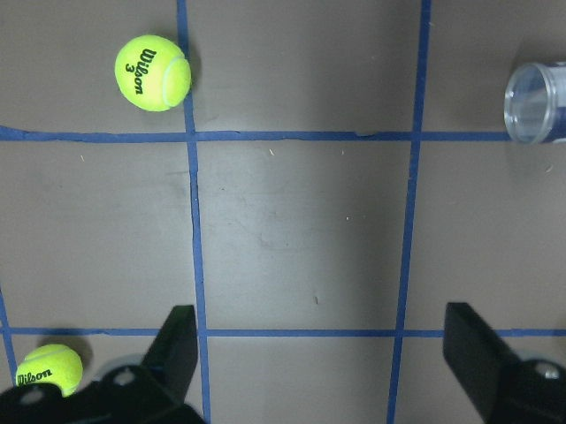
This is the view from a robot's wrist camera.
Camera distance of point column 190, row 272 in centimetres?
47.8
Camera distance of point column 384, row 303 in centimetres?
49.2
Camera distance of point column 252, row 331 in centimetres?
50.2
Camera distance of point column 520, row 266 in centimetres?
48.0
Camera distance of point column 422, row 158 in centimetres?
44.3
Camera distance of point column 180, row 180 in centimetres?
44.7
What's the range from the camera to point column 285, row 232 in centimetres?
46.6
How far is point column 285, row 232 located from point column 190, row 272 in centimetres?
12.0
